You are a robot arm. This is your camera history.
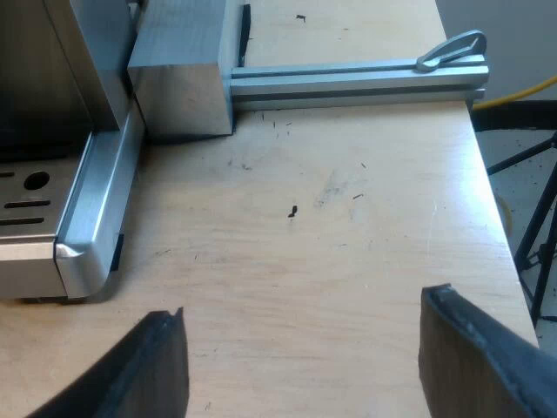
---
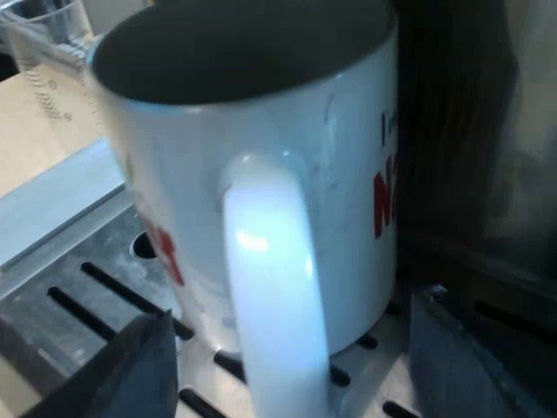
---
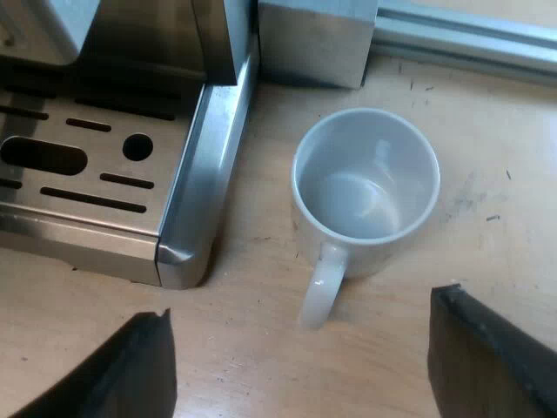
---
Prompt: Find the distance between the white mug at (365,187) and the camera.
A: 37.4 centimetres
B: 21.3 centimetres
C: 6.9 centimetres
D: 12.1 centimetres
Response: A

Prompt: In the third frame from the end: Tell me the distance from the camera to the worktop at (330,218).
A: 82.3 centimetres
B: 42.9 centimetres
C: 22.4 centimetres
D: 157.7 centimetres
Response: B

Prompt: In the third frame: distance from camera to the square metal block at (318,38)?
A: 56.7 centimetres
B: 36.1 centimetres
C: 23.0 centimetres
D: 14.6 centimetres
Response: B

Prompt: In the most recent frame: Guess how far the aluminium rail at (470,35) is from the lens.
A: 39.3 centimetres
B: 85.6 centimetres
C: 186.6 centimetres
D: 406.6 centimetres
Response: A

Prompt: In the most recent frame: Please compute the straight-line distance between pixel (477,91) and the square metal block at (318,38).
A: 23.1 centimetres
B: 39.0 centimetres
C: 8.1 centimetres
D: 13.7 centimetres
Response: D

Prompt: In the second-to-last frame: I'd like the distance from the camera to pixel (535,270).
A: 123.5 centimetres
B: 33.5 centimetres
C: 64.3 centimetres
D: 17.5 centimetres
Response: D

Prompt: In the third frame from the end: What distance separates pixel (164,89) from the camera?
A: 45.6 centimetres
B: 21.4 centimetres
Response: A

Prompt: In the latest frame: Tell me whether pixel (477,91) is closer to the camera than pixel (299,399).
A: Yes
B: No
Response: B

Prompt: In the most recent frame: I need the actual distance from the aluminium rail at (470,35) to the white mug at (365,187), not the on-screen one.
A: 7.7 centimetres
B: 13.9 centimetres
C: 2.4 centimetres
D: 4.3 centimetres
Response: B

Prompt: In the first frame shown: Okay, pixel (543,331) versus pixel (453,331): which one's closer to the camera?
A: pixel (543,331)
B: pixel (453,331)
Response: B

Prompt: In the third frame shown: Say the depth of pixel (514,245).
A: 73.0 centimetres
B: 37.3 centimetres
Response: B

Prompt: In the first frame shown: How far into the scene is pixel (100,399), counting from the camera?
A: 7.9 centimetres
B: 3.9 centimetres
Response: A

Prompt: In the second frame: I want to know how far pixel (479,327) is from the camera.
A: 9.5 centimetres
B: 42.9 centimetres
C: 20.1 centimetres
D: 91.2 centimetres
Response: A

